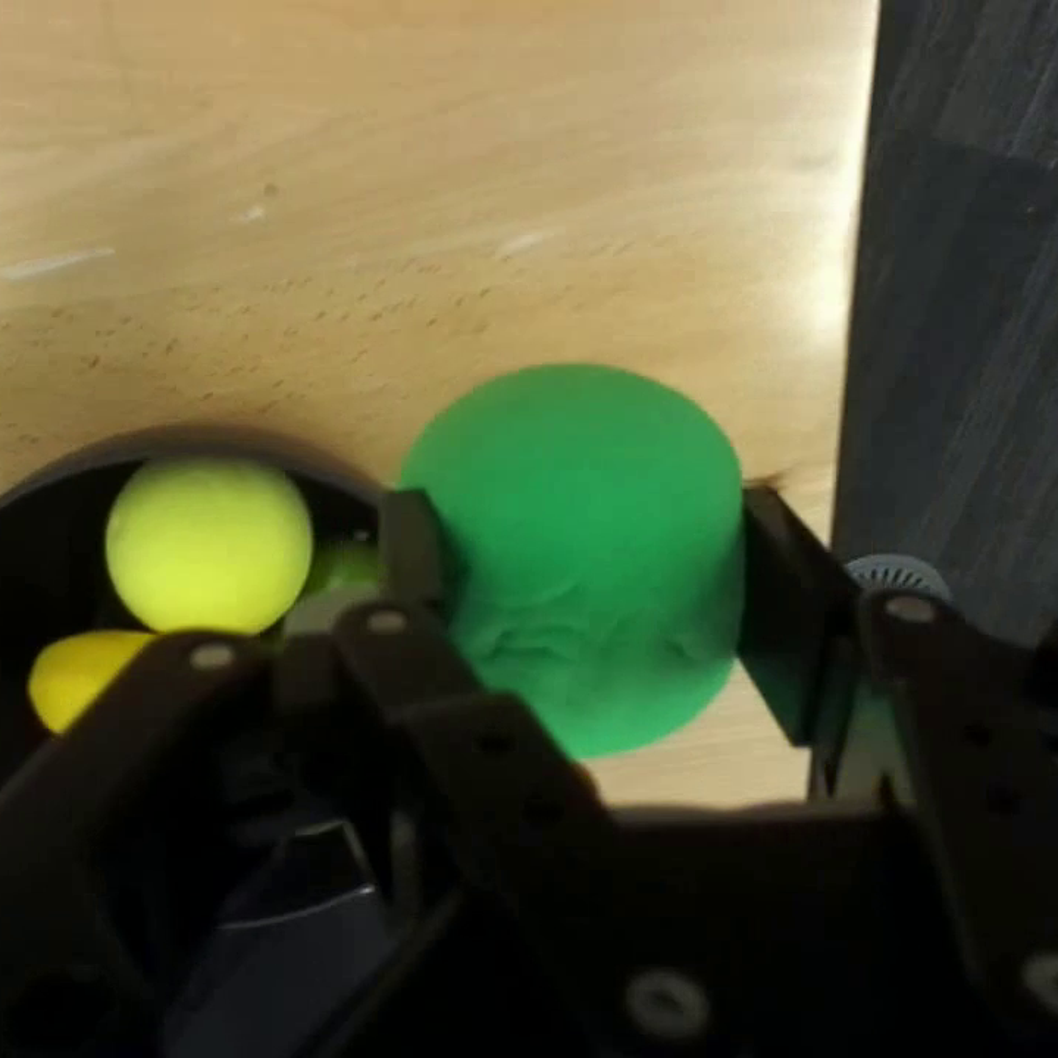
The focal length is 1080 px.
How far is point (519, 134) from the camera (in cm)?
33.0
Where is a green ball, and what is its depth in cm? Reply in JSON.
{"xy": [578, 475], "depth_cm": 15.2}
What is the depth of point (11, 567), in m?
0.340
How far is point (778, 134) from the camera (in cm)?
33.5
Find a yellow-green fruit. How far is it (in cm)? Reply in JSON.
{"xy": [206, 531], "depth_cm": 32.8}
